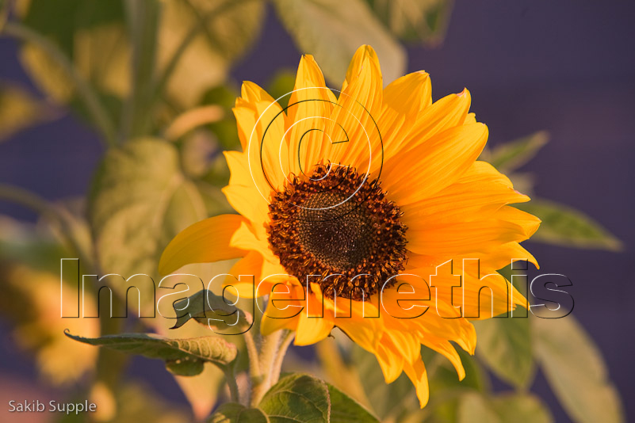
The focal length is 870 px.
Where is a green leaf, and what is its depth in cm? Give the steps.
Pixel: (170, 349)
Endpoints: (66, 335), (235, 357)
Span in the image = sqrt((235 - 66)^2 + (357 - 335)^2) = 170 px
True span ≈ 5.8 cm
Distance from the camera = focal length * true span / span in the image = 870 * 5.8 / 170 = 29.7 cm
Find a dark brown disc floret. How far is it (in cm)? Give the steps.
Pixel: (338, 233)
Endpoints: (277, 193), (397, 272)
Span in the image = sqrt((397 - 277)^2 + (272 - 193)^2) = 144 px
True span ≈ 5.4 cm
Distance from the camera = focal length * true span / span in the image = 870 * 5.4 / 144 = 32.6 cm
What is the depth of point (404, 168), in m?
0.318
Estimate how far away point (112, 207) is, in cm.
40.8
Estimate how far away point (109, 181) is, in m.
0.415
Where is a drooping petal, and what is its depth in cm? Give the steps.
Pixel: (203, 243)
Endpoints: (158, 264), (246, 221)
Span in the image = sqrt((246 - 158)^2 + (264 - 221)^2) = 98 px
True span ≈ 3.2 cm
Distance from the camera = focal length * true span / span in the image = 870 * 3.2 / 98 = 28.4 cm
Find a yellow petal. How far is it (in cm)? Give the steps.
Pixel: (395, 119)
Endpoints: (365, 168), (423, 72)
Span in the image = sqrt((423 - 365)^2 + (168 - 72)^2) = 112 px
True span ≈ 4.0 cm
Distance from the camera = focal length * true span / span in the image = 870 * 4.0 / 112 = 31.1 cm
